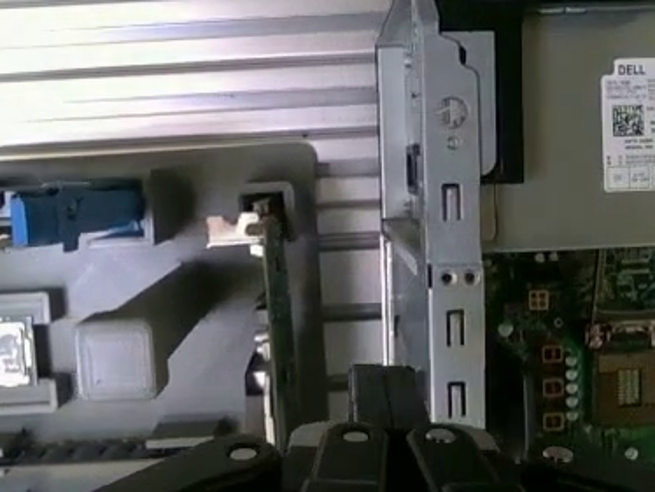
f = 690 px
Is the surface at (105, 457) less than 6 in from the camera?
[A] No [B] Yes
[A]

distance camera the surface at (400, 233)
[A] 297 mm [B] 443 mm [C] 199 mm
[A]

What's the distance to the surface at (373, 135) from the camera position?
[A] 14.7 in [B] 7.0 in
[A]

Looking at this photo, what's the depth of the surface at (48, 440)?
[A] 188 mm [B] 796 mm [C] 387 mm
[C]

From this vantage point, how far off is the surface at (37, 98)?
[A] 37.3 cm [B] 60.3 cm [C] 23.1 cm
[A]

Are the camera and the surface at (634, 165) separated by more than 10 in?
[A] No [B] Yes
[A]

